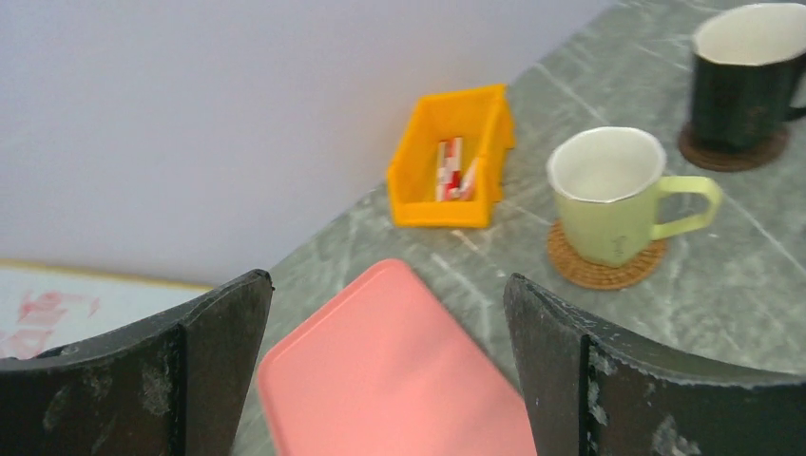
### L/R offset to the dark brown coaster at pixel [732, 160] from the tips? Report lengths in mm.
Right 325 millimeters.

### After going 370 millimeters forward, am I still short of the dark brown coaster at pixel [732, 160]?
No.

